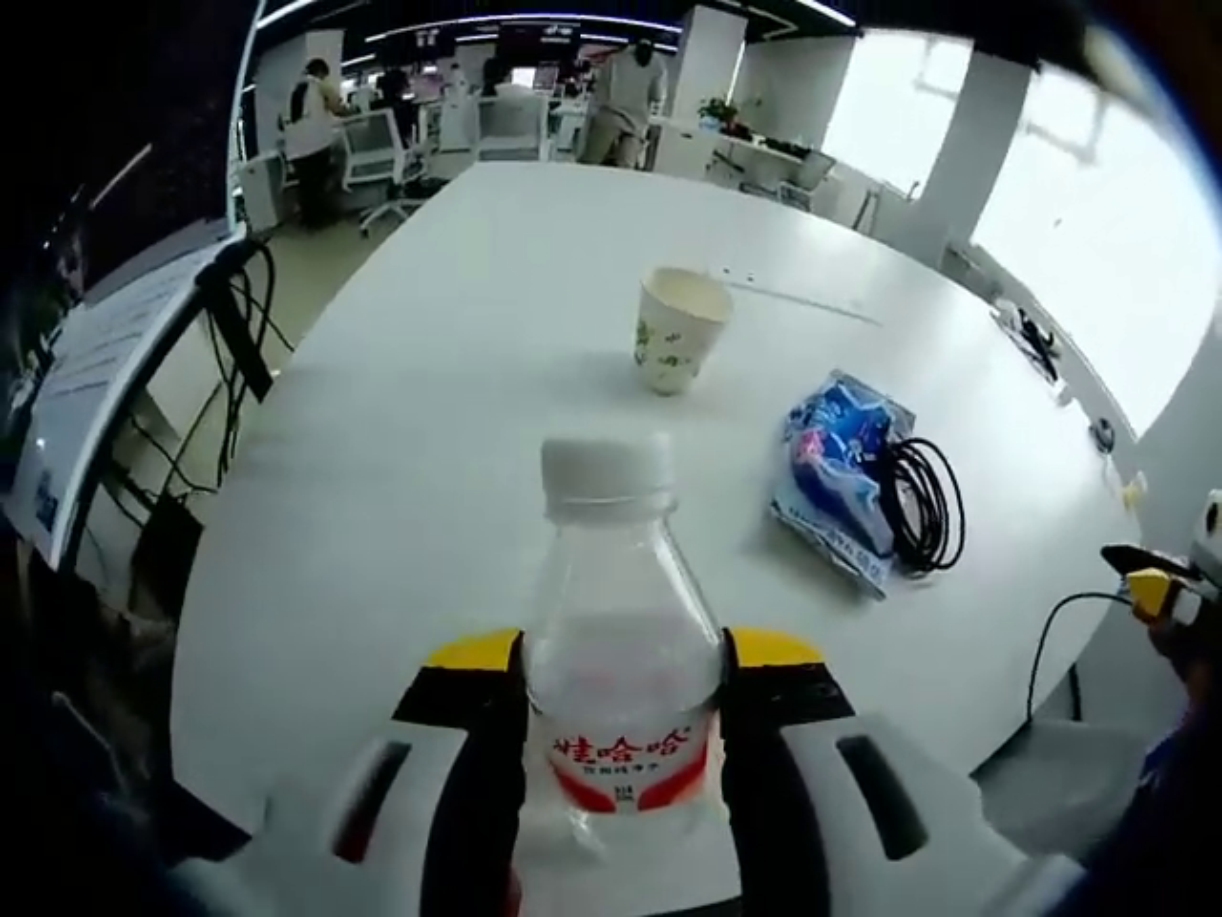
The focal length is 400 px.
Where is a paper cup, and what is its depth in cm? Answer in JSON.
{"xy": [684, 314], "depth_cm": 25.2}
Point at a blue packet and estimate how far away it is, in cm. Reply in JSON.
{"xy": [825, 495], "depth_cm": 25.2}
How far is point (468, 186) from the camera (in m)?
0.623
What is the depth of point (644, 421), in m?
0.297
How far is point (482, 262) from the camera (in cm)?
41.7
